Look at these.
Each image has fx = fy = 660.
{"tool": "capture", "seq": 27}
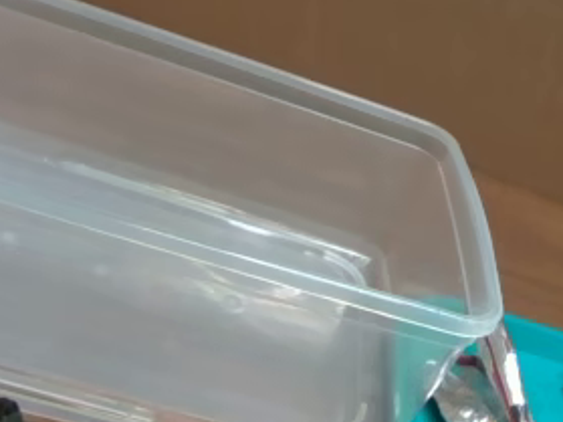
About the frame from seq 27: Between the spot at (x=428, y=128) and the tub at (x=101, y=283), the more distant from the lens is the spot at (x=428, y=128).
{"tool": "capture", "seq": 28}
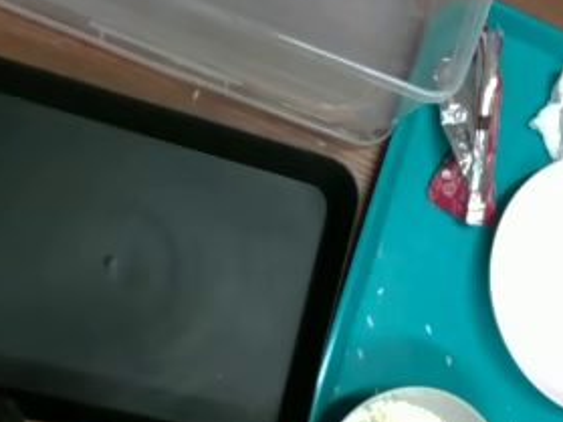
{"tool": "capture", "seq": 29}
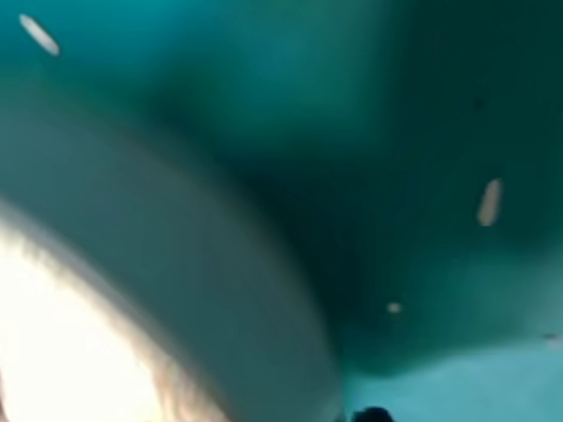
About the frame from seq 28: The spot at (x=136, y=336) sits 40.6cm from the camera.
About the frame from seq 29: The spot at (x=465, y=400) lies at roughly 10.4cm from the camera.
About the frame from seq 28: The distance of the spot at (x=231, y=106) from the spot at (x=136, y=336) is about 15.9cm.
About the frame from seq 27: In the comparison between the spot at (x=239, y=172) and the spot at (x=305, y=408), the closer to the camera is the spot at (x=305, y=408).
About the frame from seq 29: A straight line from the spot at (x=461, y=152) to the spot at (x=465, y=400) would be 4.3cm long.
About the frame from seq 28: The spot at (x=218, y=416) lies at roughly 40.6cm from the camera.
